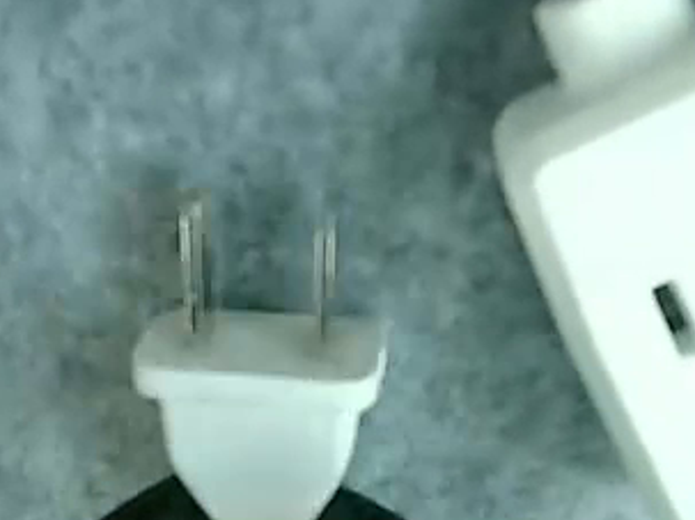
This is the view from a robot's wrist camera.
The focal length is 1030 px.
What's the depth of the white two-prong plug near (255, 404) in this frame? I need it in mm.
Around 103 mm.
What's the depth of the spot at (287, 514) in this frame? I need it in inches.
Around 4.2 in.
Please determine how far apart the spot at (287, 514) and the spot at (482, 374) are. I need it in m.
Around 0.025 m.
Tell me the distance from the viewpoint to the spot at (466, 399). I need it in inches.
Around 4.4 in.
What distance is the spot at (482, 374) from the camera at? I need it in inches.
Around 4.3 in.
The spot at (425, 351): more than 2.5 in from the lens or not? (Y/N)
Y.
